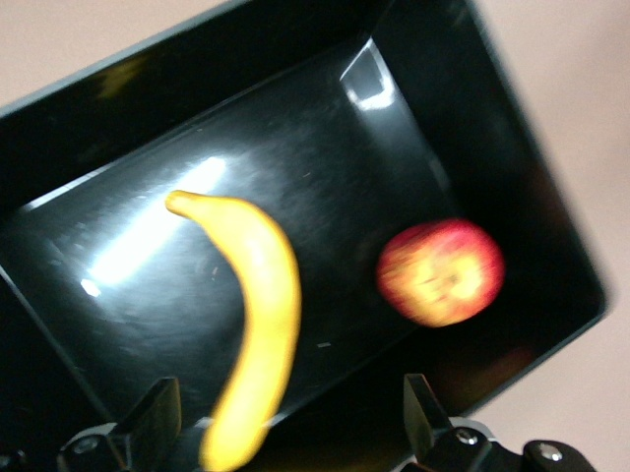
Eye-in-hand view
Question: What forward advance puts the fingertips level with the banana seen at (250, 240)?
Answer: 0.085 m

Question: In this wrist-cam shot, should you move up or down to point straight at the apple seen at (440, 269)?
Answer: Up

Question: What left-right and up-down translation of the end effector aligns it with the banana seen at (250, 240), leaving depth alone?
Answer: Left by 0.033 m, up by 0.055 m

Question: Relative to the gripper, how far over to the left or right is the apple seen at (440, 269)?
Answer: Right by 0.085 m

Question: Tool tip moves 0.04 m along its heading. Still short of the apple seen at (440, 269) afterwards? Return a boolean.
Answer: True

